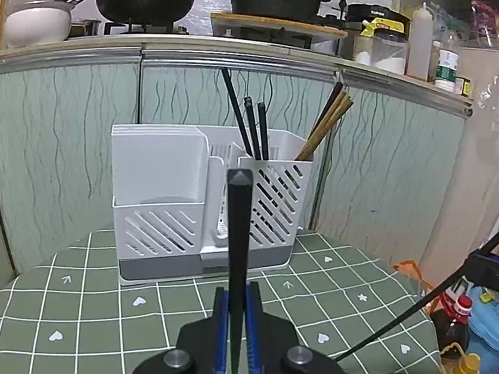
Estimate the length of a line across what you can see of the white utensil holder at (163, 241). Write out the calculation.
Real size ≈ 19.2 cm
Edge pixels: (207, 126), (219, 272)
Size in pixels = √((219 − 207)² + (272 − 126)²) = 146 px
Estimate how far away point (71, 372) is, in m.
0.251
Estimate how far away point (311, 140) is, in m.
0.363
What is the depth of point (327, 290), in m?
0.414
